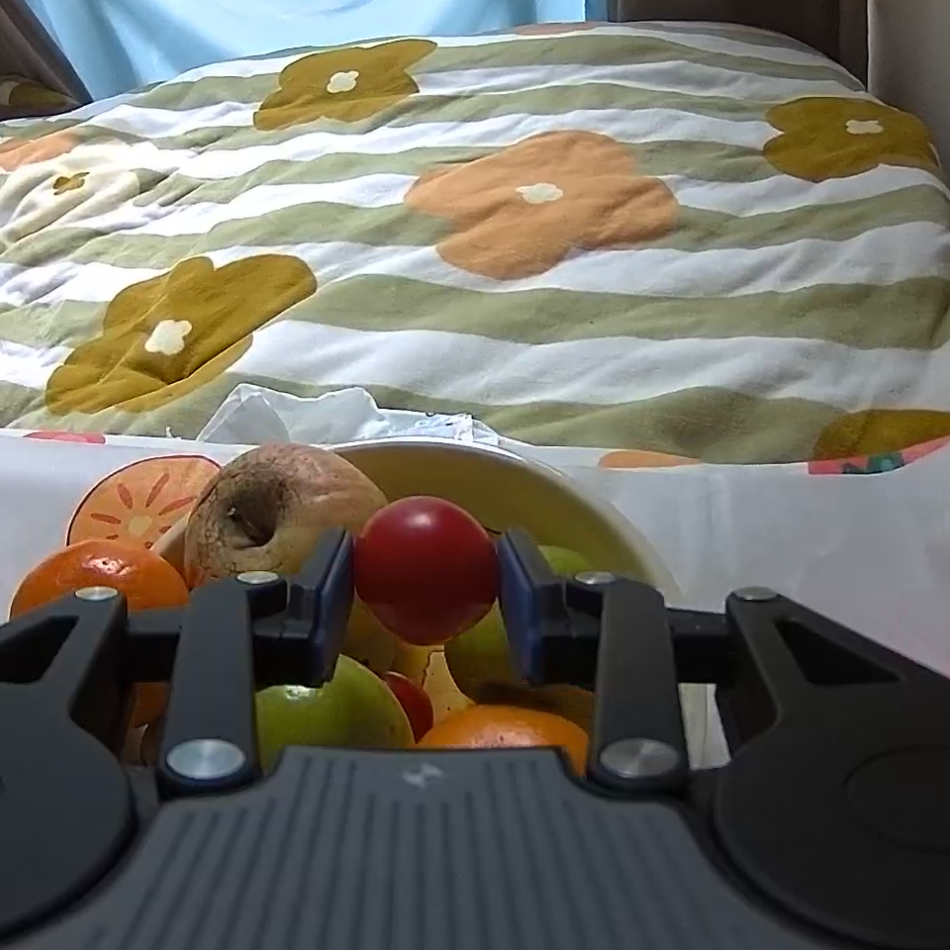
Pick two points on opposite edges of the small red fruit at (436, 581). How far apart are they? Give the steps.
Physical span: about 2.9 cm
Endpoints: (377, 513), (473, 623)
Span in pixels = sqrt((473 - 377)^2 + (623 - 513)^2) = 146 px
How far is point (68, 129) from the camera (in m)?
1.16
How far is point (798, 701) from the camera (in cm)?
6.3
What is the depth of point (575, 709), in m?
0.19
